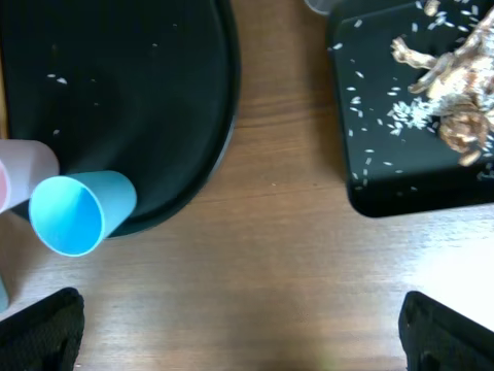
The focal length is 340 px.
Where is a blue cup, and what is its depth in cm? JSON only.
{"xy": [83, 202], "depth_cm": 36.0}
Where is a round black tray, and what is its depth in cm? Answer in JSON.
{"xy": [136, 119], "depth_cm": 35.7}
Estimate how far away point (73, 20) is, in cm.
34.4
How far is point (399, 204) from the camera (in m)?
0.315
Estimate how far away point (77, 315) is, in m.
0.093
